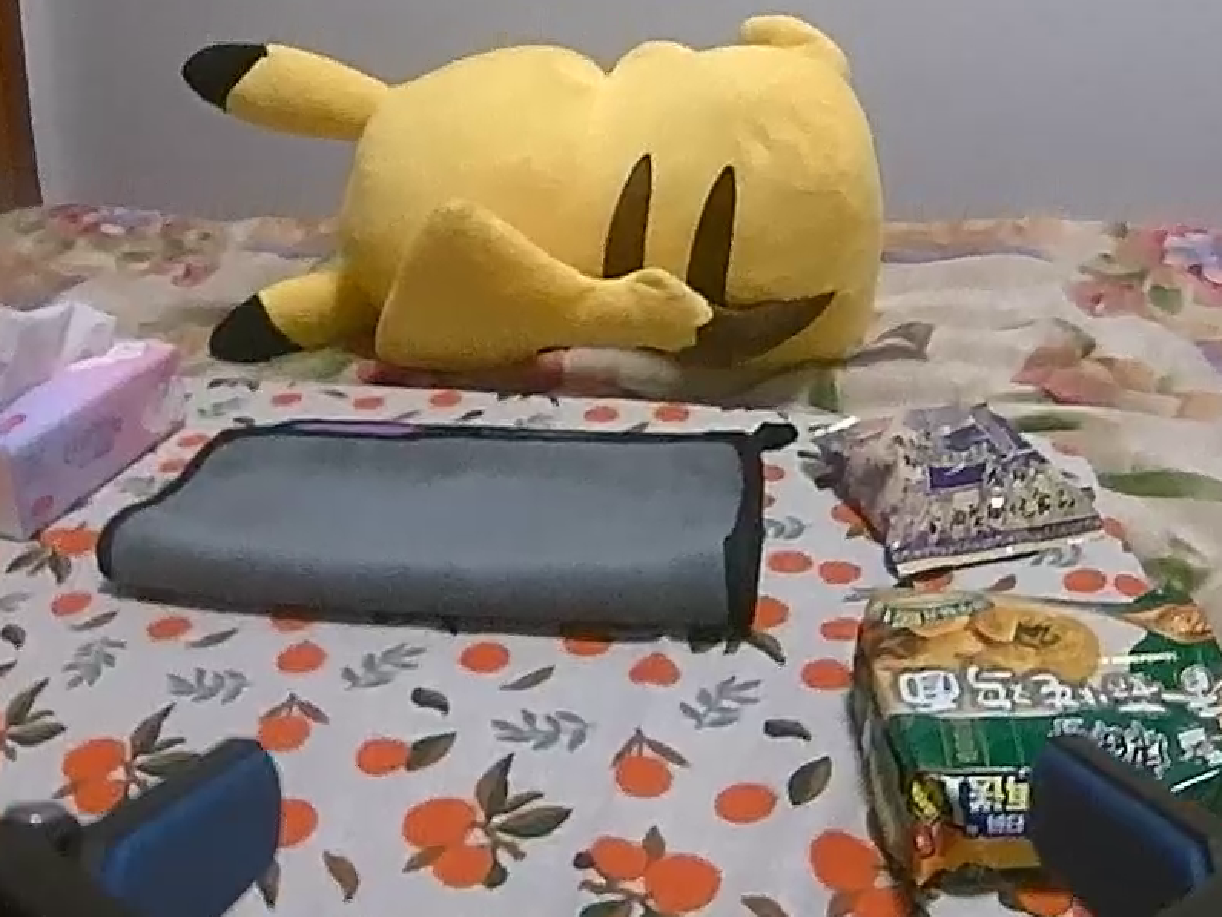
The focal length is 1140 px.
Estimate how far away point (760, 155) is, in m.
0.714
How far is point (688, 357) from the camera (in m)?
0.789
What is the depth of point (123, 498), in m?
0.582
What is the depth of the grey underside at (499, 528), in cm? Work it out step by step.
True span: about 28.8 cm
Edge pixels: (119, 522), (728, 533)
Span in the image = sqrt((728 - 119)^2 + (533 - 522)^2) = 609 px
Distance = focal length * true span / span in the image = 1140 * 28.8 / 609 = 53.9 cm
